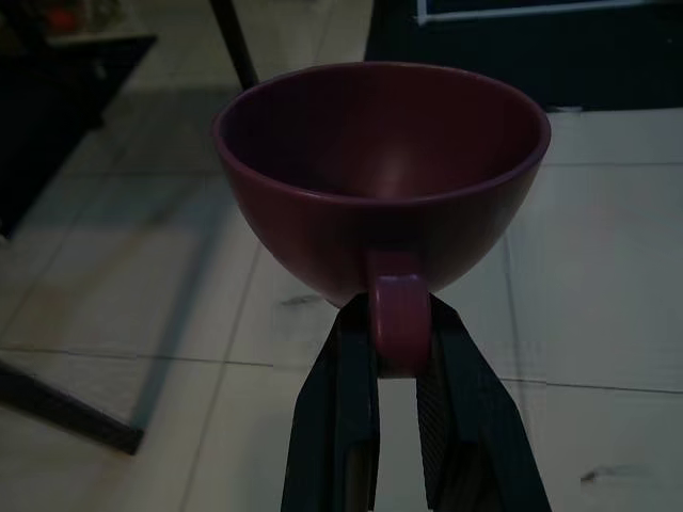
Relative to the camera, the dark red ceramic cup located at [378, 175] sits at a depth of 0.179m.
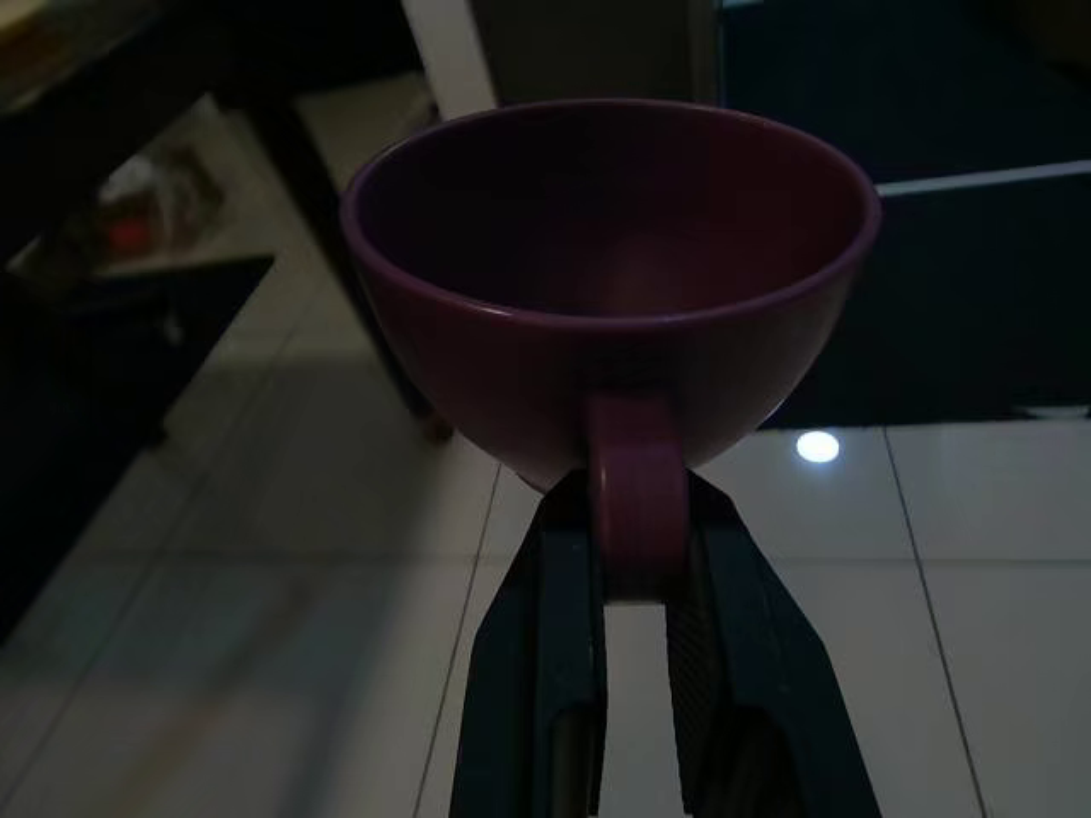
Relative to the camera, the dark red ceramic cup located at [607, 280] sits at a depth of 0.176m.
